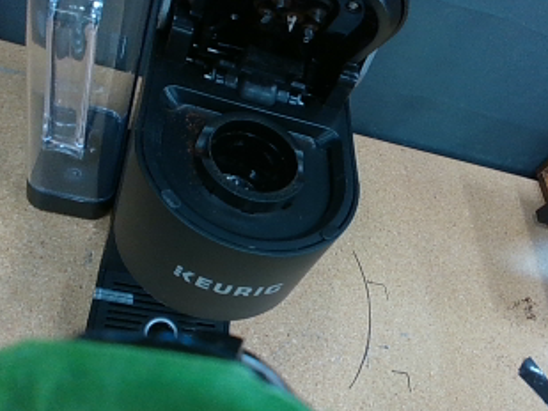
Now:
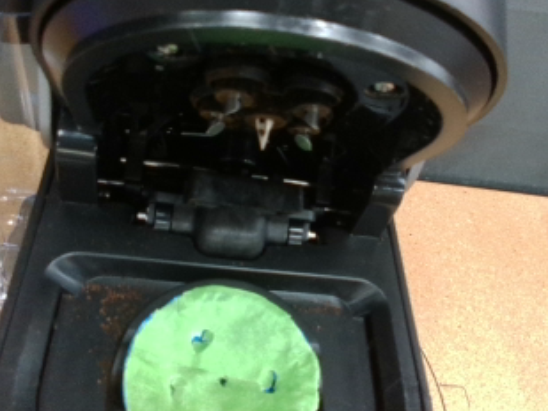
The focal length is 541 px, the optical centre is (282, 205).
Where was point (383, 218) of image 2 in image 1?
[343, 97]
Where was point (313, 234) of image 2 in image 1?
[302, 103]
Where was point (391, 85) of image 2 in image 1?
[356, 5]
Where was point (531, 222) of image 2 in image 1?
[452, 177]
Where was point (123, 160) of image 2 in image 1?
[195, 45]
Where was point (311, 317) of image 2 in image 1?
[297, 144]
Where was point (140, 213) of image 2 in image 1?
[206, 74]
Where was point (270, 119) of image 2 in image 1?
[295, 16]
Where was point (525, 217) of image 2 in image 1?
[449, 172]
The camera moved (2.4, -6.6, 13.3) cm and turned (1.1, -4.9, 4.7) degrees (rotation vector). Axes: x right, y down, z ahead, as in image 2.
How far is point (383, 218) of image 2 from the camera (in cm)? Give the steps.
Match in image 1: (343, 97)
Lens distortion: small
Without the rotation = (343, 97) rotated by (-1.1, 4.9, -4.7) degrees = (381, 100)
Disparity in y = 100 - 218 = -118 px
Pixels from centre = 100 - 205 = -105 px
Depth = (focal length · move down - pixels from centre · move ahead) / disparity = (541 · (-6.6) - (-105) · 13.3) / (-118) = (-3570.6 - (-1396.5)) / (-118) = -2174.1 / (-118) = 18.4 cm
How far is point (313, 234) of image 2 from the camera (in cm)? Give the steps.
Match in image 1: (302, 103)
Lens distortion: small
Without the rotation = (302, 103) rotated by (-1.1, 4.9, -4.7) degrees = (340, 110)
Disparity in y = 110 - 234 = -124 px
Pixels from centre = 110 - 205 = -95 px
Depth = (focal length · move down - pixels from centre · move ahead) / disparity = (541 · (-6.6) - (-95) · 13.3) / (-124) = (-3570.6 - (-1263.5)) / (-124) = -2307.1 / (-124) = 18.6 cm
